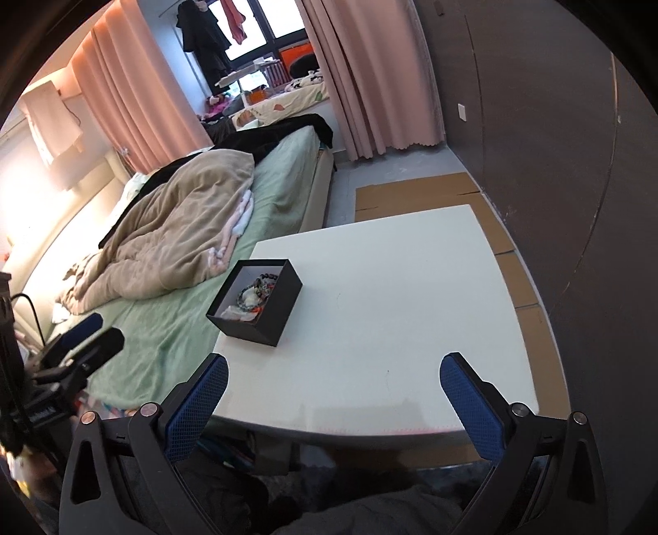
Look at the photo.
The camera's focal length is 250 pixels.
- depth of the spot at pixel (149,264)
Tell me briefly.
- Around 533 mm.
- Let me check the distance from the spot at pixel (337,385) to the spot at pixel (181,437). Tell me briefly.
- About 236 mm.
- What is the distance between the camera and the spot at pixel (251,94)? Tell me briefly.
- About 1602 mm from the camera.
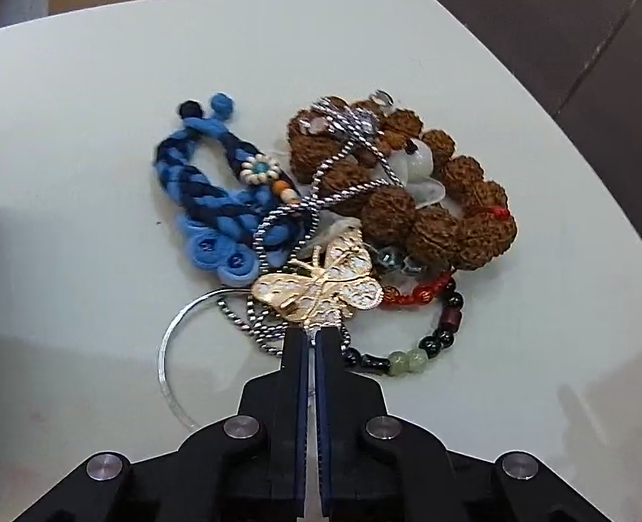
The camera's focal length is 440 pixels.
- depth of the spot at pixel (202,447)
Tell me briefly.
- Around 75 mm.
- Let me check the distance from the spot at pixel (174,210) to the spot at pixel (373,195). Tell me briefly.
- About 73 mm.
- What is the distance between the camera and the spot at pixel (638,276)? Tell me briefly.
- About 195 mm from the camera.
